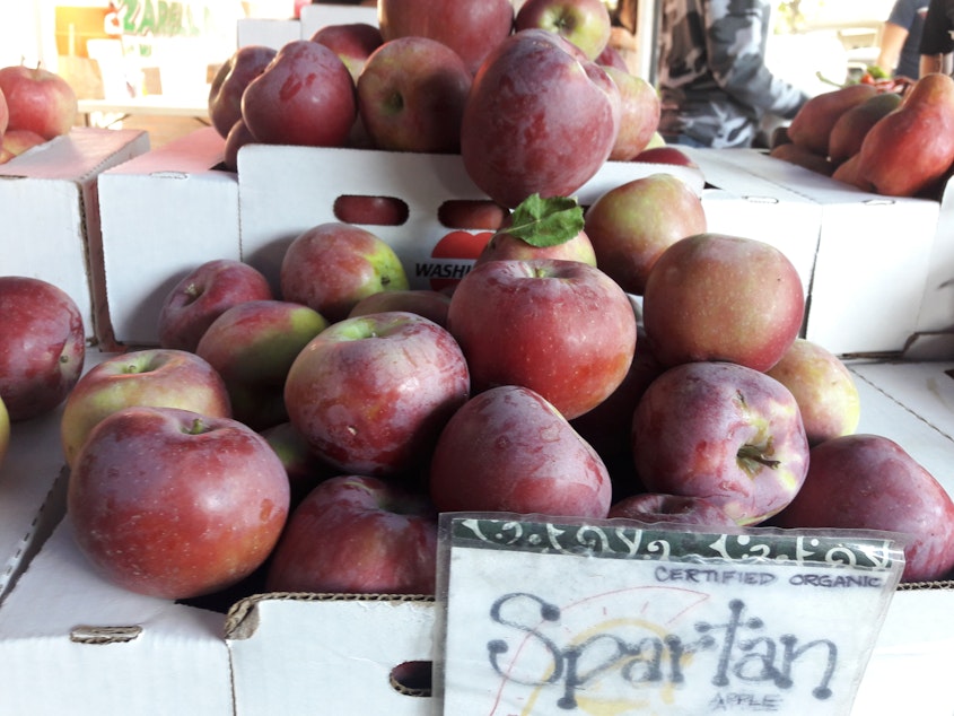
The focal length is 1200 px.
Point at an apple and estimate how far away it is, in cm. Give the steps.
Position in the image: (175, 501)
Endpoints: (67, 492), (286, 508)
Apparent size = √((286 - 67)² + (508 - 492)²) = 220 px
Real size ≈ 8.0 cm
Distance from the camera = focal length · real size / apparent size = 1200 · 8.0 / 220 = 43.6 cm
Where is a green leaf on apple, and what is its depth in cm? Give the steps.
Position in the image: (546, 220)
Endpoints: (501, 229), (581, 217)
Apparent size = √((581 - 501)² + (229 - 217)²) = 81 px
Real size ≈ 3.8 cm
Distance from the camera = focal length · real size / apparent size = 1200 · 3.8 / 81 = 56.3 cm
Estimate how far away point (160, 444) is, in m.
0.438
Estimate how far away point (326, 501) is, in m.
0.462
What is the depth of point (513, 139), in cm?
57.6
